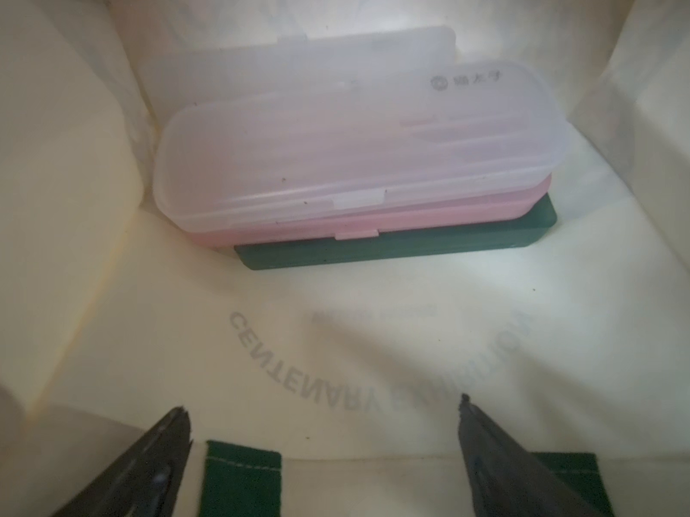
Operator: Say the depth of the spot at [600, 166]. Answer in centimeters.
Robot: around 20.0 centimeters
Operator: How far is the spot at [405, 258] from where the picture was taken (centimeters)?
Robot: around 19.1 centimeters
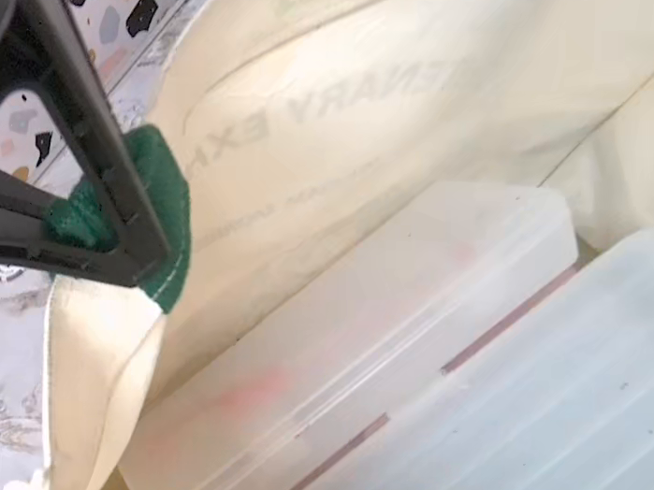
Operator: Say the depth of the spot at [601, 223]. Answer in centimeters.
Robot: around 28.4 centimeters
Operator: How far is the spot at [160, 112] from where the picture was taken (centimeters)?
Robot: around 17.5 centimeters
